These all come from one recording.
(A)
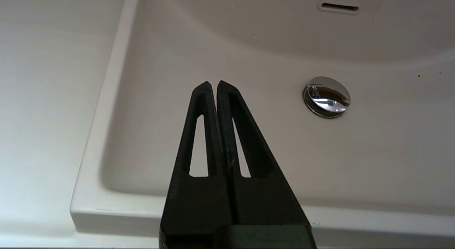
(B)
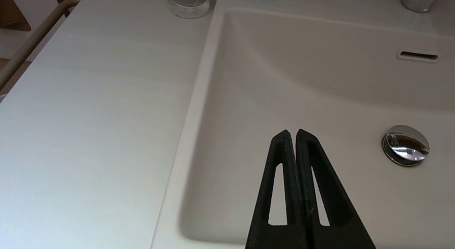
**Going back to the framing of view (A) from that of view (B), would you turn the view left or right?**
Right.

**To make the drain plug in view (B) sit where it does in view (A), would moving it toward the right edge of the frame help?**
No.

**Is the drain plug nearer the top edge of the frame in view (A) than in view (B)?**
Yes.

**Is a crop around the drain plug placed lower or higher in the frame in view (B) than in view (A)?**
Lower.

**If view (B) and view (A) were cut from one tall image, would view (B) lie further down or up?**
Up.

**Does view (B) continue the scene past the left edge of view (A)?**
Yes.

